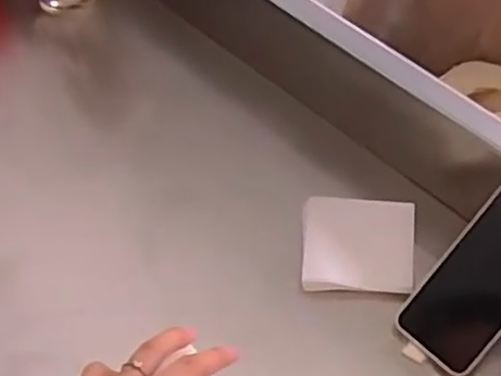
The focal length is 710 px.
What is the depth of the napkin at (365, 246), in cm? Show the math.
Edge pixels: (302, 246), (414, 246)
Real span ≈ 9.9 cm
Span in the image = 414 - 302 = 112 px
Depth = focal length * real span / span in the image = 710 * 9.9 / 112 = 62.8 cm
